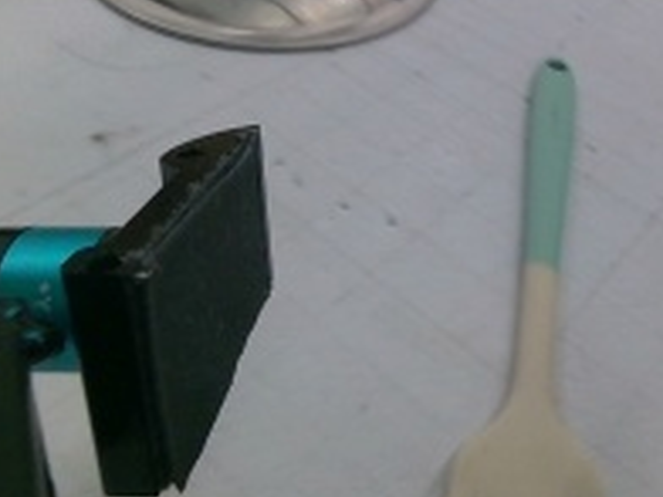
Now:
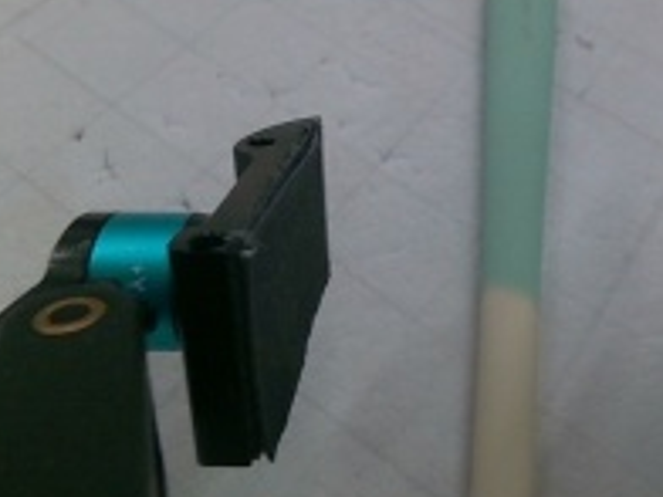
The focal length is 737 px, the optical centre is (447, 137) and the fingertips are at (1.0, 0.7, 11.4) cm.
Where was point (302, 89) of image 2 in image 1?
[414, 153]
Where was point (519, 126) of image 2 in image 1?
[549, 185]
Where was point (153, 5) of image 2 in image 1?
[319, 98]
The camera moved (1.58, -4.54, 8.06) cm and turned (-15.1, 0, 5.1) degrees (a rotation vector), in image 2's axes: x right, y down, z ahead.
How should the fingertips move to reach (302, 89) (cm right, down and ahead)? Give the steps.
In image 1: (414, 153)
Lens distortion: small
Without the rotation = (414, 153) rotated by (15.1, 0, -5.1) degrees = (406, -42)
Shift in y = -42 - 89 = -131 px
Pixels from centre = -42 - 137 = -179 px
Depth = (focal length * move down - pixels from centre * move ahead) / shift = (737 * (-4.54) - (-179) * 8.06) / (-131) = (-3345.98 - (-1442.74)) / (-131) = -1903.24 / (-131) = 14.5 cm
Right of the camera = (x - centre x) * depth / focal length = (302 - 447) * 14.5 / 737 = -2.9 cm
Down from the camera = (y - centre y) * depth / focal length = (89 - 137) * 14.5 / 737 = -0.9 cm
From the fingertips = (right, down, depth) - fingertips = (-2.9, -0.9, 14.5) - (1.0, 0.7, 11.4) = (-3.9, -1.6, 3.1) cm
Between the fingers? no
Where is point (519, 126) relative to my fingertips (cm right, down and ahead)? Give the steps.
In image 1: (549, 185)
Lens distortion: small
Without the rotation = (549, 185) rotated by (15.1, 0, -5.1) degrees = (546, -21)
Shift in y = -21 - 126 = -147 px
Pixels from centre = -21 - 137 = -158 px
Depth = (focal length * move down - pixels from centre * move ahead) / shift = (737 * (-4.54) - (-158) * 8.06) / (-147) = (-3345.98 - (-1273.48)) / (-147) = -2072.5 / (-147) = 14.1 cm
Right of the camera = (x - centre x) * depth / focal length = (519 - 447) * 14.1 / 737 = 1.4 cm
Down from the camera = (y - centre y) * depth / focal length = (126 - 137) * 14.1 / 737 = -0.2 cm
From the fingertips = (right, down, depth) - fingertips = (1.4, -0.2, 14.1) - (1.0, 0.7, 11.4) = (0.4, -0.9, 2.7) cm
Between the fingers? no
